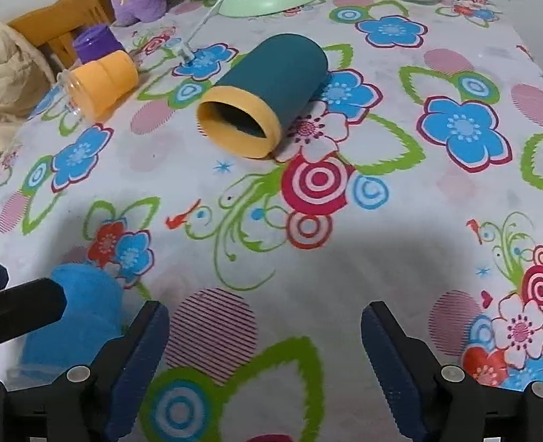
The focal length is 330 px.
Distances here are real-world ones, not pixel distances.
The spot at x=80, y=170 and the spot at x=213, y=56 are 19.9 centimeters apart.
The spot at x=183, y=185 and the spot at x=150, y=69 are 22.6 centimeters apart.
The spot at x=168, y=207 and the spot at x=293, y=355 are 14.2 centimeters apart.
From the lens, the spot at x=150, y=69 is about 37.6 centimeters away.
